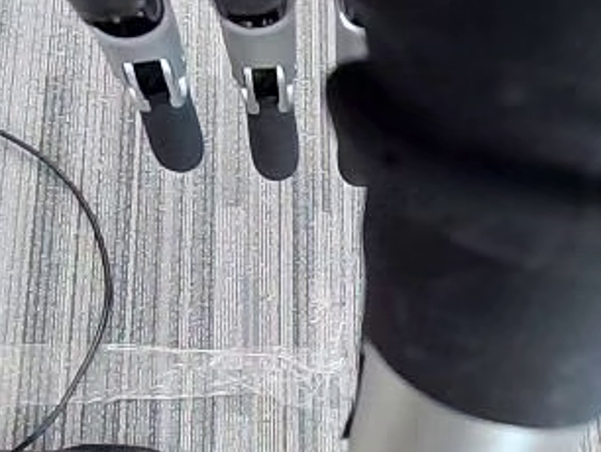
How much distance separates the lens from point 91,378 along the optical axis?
56.5 centimetres

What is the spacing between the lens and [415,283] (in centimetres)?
6.1

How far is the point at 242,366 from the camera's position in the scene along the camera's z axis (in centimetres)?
59.6

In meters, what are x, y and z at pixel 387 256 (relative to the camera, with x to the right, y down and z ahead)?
(0.009, 0.003, 0.062)

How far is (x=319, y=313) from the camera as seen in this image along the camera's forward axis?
629 millimetres

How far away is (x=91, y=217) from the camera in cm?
61.1

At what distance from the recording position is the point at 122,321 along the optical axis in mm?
586

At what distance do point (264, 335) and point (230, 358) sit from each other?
0.136ft

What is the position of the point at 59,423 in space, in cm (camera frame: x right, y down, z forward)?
(-21.9, 18.2, 54.8)

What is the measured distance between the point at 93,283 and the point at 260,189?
196 mm

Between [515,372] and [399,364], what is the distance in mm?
13

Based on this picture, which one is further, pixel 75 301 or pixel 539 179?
pixel 75 301

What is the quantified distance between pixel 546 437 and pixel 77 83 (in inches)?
26.06

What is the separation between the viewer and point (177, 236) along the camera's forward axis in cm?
62.3

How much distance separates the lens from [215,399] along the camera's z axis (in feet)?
1.904

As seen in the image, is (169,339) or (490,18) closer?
(490,18)

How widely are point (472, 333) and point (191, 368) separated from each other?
555mm

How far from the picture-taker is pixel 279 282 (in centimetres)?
63.1

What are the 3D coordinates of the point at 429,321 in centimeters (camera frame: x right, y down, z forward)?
(1.4, 1.0, 6.2)

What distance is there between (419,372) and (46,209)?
1.966 ft

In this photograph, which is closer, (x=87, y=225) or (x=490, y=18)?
(x=490, y=18)
